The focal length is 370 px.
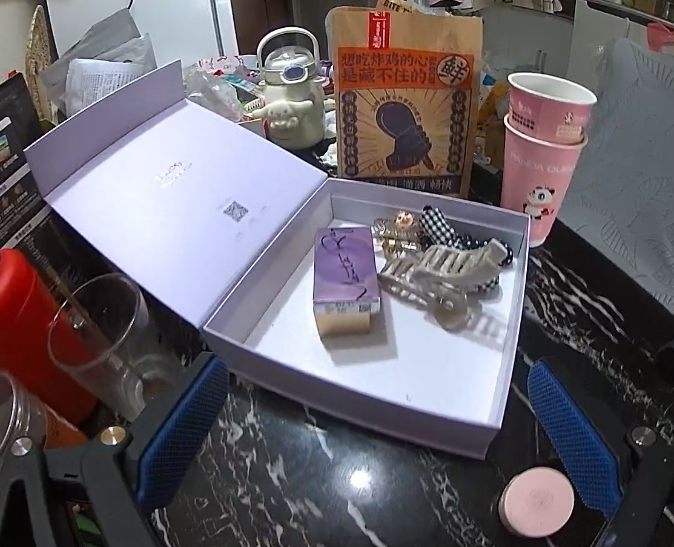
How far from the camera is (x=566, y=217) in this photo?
772 millimetres

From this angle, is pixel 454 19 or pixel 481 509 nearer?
pixel 481 509

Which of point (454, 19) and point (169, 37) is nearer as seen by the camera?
point (454, 19)

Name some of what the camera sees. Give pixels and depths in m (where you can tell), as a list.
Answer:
- red bottle [20, 325]
- open lavender box [353, 403]: 0.241 m
- brown paper bag [407, 113]: 0.353 m
- gold clip [395, 225]: 0.365 m
- checkered hair tie [450, 228]
- grey-covered chair [662, 180]: 0.564 m

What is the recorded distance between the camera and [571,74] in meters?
1.286

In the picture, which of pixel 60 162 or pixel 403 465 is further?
pixel 60 162

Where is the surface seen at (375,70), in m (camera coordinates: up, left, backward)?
(0.197, -0.034, -0.322)

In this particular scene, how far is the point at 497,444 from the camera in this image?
0.234 meters

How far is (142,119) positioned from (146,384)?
295mm

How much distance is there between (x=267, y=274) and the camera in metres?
0.338

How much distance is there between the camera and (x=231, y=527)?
0.212m

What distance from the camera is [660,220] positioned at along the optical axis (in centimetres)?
58.1

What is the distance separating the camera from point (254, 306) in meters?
0.328

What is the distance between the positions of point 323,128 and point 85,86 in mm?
398

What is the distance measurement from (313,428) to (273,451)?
1.42 inches

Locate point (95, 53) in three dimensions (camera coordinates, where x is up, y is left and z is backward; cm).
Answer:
(33.6, 39.9, -42.2)

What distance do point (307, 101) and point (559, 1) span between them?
2447mm

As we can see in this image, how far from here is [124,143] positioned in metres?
0.341
